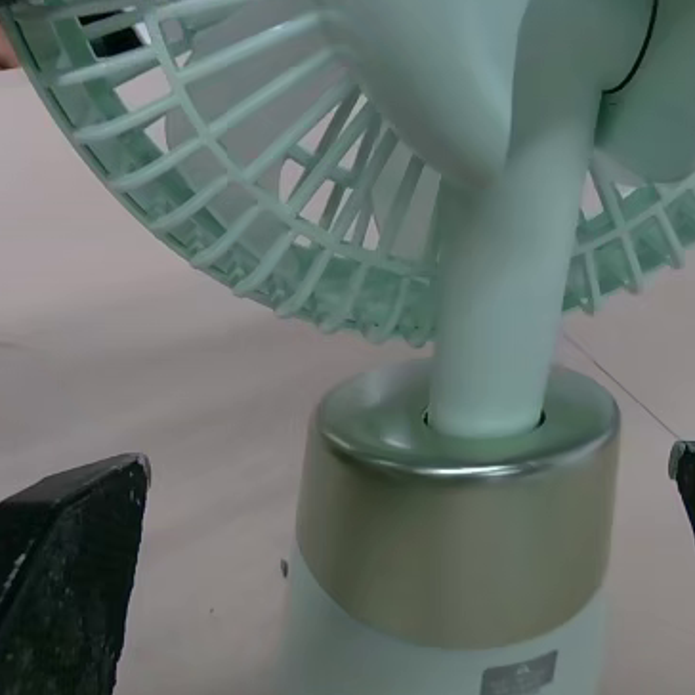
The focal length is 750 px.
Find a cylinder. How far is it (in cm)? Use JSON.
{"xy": [445, 613], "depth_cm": 12.7}
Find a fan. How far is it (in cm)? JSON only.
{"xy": [419, 144], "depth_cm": 7.7}
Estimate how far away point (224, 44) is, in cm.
9.4
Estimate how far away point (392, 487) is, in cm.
12.1
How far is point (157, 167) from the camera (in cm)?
10.0
